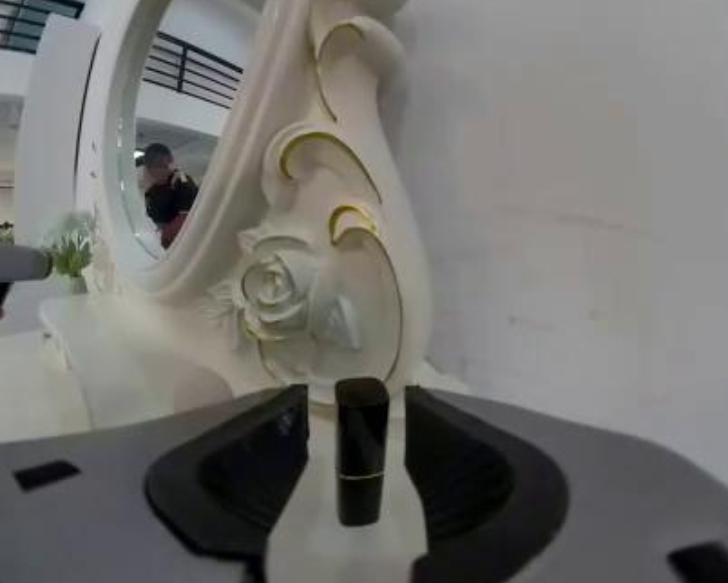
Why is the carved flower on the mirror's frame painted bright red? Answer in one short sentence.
The carved flower isn't bright red; it is whitish like the frame.

Tell me the distance from the viewpoint to pixel (446, 111). I need it in centimeters. Answer in a sentence.
Relative to the camera, pixel (446, 111) sits at a depth of 16.3 cm.

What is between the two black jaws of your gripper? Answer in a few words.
A small black lipstick-like tube

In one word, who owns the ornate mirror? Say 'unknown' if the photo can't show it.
Unknown

